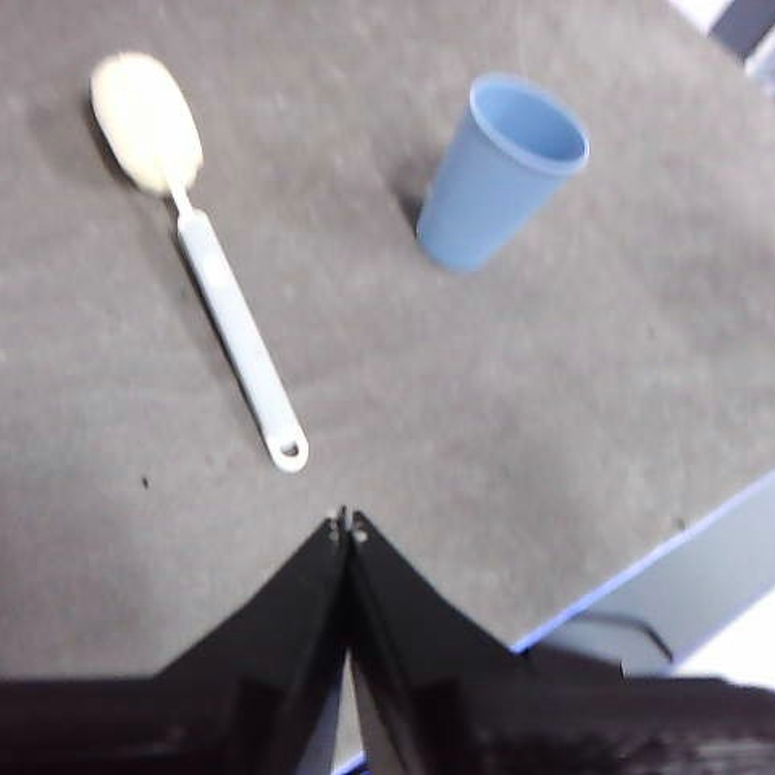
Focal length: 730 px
Query: Taking depth into account, what's the distance between the cup located at 480,189 and the handle located at 254,364 in mm? Reply in plain English.
Result: Straight-line distance, the cup located at 480,189 to the handle located at 254,364: 189 millimeters.
Query: What's the grasp width for the cup in mm? Answer in a sentence.
Result: Measured across, the cup comes to 71 millimeters.
Query: The cup — how long is it in mm? Answer in a sentence.
Result: Judging from the image, the cup is about 124 millimeters long.
